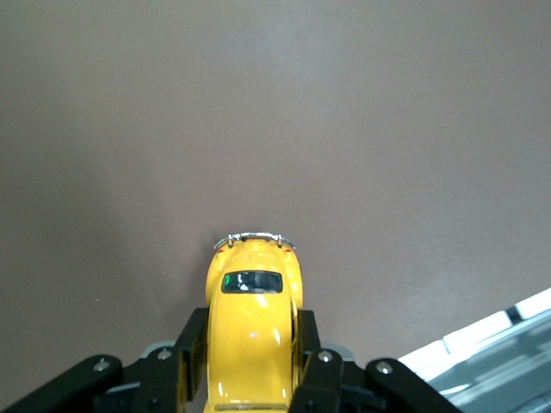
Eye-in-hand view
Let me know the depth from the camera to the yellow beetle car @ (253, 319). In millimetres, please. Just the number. 129
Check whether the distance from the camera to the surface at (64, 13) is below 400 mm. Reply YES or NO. YES
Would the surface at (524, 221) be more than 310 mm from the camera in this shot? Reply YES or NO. NO
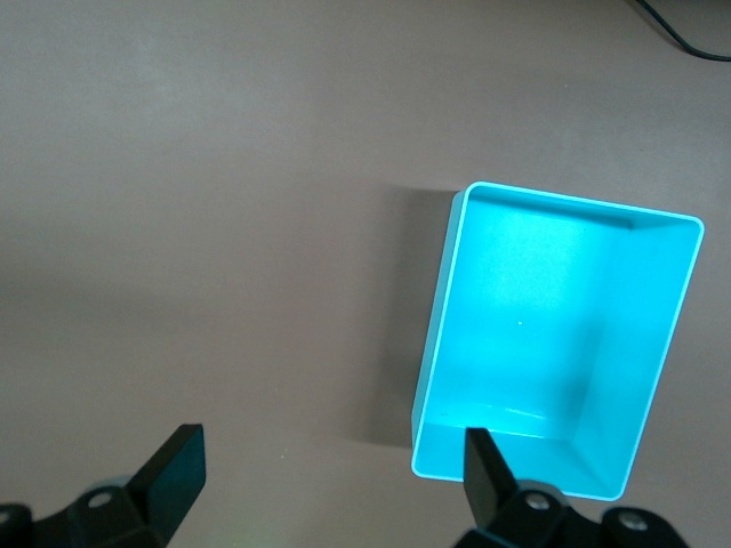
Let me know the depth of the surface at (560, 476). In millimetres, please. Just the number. 513
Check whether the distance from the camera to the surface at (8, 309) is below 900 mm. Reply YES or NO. YES
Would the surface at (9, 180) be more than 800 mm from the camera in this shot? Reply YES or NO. NO
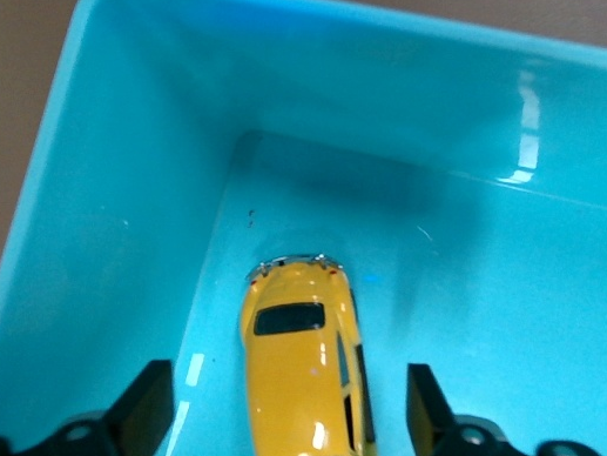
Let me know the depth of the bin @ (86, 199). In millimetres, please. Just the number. 129
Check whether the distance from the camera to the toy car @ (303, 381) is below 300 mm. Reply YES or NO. YES
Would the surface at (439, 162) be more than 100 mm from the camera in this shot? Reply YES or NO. YES
